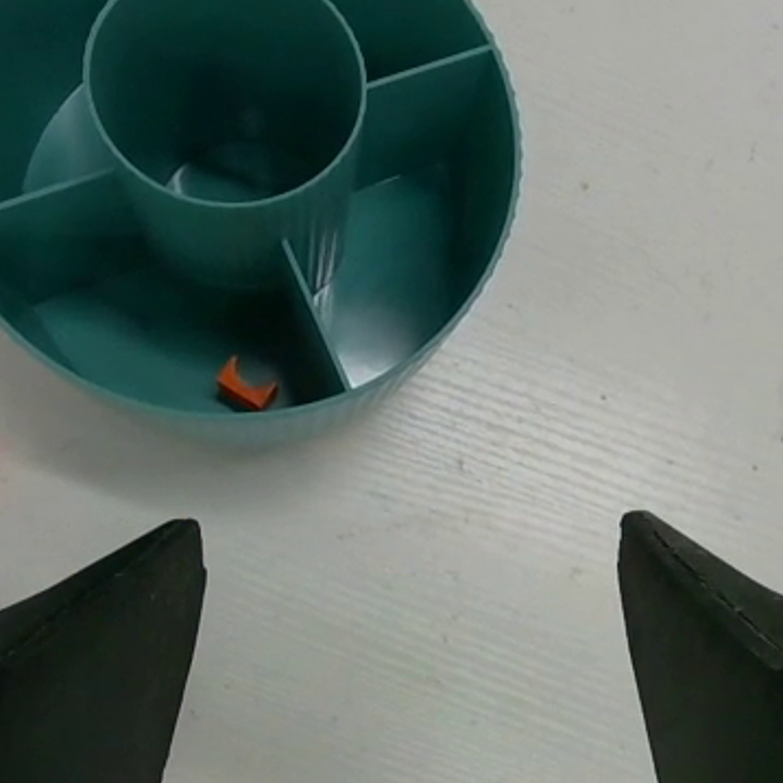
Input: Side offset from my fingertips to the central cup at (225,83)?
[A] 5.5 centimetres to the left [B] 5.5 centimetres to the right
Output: [A]
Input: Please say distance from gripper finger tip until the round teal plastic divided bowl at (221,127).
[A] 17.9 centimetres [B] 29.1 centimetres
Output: [A]
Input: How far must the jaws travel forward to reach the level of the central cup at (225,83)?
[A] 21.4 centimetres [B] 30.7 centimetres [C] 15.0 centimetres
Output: [C]
